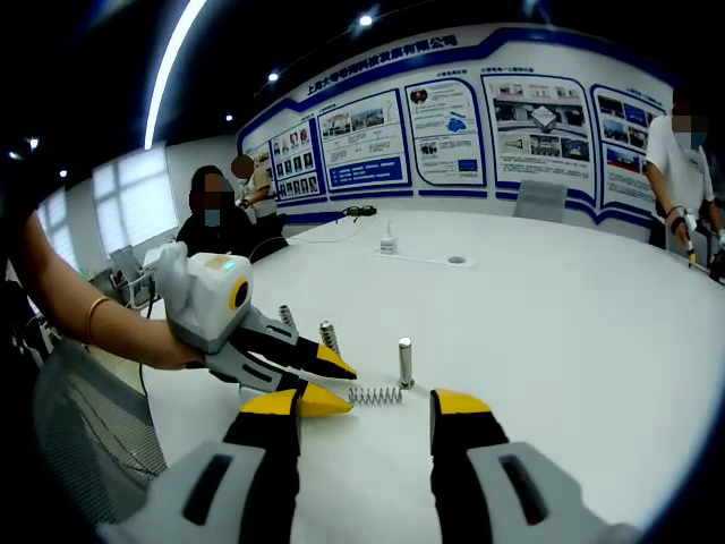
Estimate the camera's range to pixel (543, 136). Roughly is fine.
Around 128 cm.

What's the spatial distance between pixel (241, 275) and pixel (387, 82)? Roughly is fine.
approx 263 cm

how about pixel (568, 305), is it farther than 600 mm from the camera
no

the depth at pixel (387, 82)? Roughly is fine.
181 cm, roughly.

